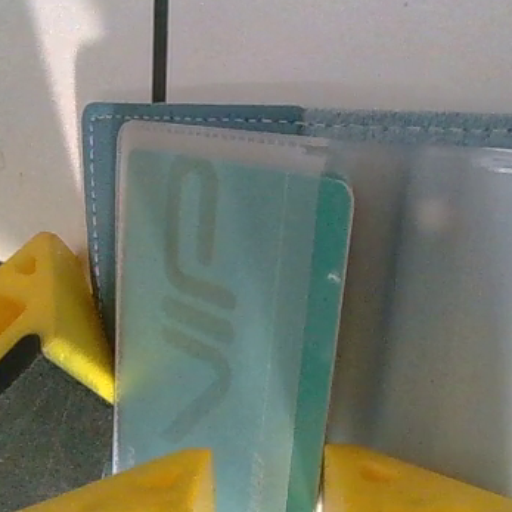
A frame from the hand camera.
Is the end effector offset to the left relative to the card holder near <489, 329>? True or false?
True.
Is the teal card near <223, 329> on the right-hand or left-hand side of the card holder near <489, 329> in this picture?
Left.
